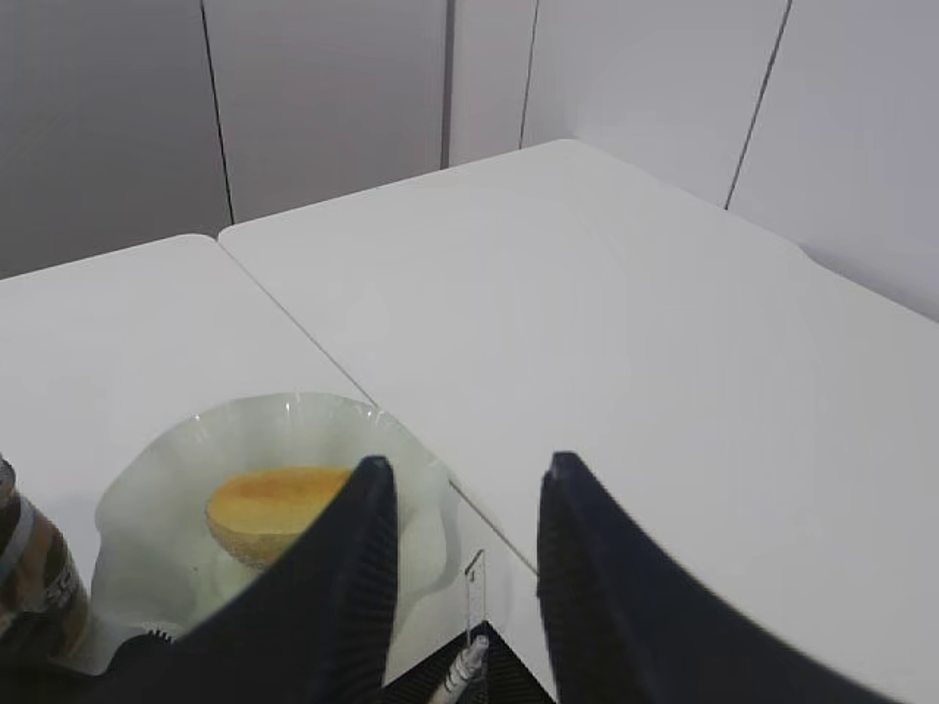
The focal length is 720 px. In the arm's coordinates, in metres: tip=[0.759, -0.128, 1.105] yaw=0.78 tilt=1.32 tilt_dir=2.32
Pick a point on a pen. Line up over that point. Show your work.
Pen: pixel (462, 668)
Going straight down, the gripper lands: below the image
Gap right in the image ≈ 0.026 m
Gap up in the image ≈ 0.073 m
Image right, in the arm's axes = (cos(yaw), sin(yaw)) = (cos(0.78), sin(0.78)) = (0.711, 0.703)
Image up, in the arm's axes = (-sin(yaw), cos(yaw)) = (-0.703, 0.711)
Move = gap right × image right + gap up × image up = 0.026 × (0.711, 0.703) + 0.073 × (-0.703, 0.711) = (-0.033, 0.070) m
New position = tip + move = (0.759, -0.128) + (-0.033, 0.070) = (0.726, -0.058) m
Length of the move = √((-0.033)² + 0.070²) = 0.077 m
Lined up before moving (within 0.02 m)? 0.077 ≥ 0.02, so no
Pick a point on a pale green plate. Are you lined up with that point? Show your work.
Pale green plate: pixel (162, 484)
Going straight down, the gripper lands: below the image
Gap right in the image ≈ -0.163 m
Gap up in the image ≈ 0.239 m
Image right, in the arm's axes = (cos(yaw), sin(yaw)) = (cos(0.78), sin(0.78)) = (0.711, 0.703)
Image up, in the arm's axes = (-sin(yaw), cos(yaw)) = (-0.703, 0.711)
Move = gap right × image right + gap up × image up = -0.163 × (0.711, 0.703) + 0.239 × (-0.703, 0.711) = (-0.284, 0.055) m
New position = tip + move = (0.759, -0.128) + (-0.284, 0.055) = (0.475, -0.073) m
Length of the move = √((-0.284)² + 0.055²) = 0.289 m
Lined up (within 0.02 m)? 0.289 ≥ 0.02, so no
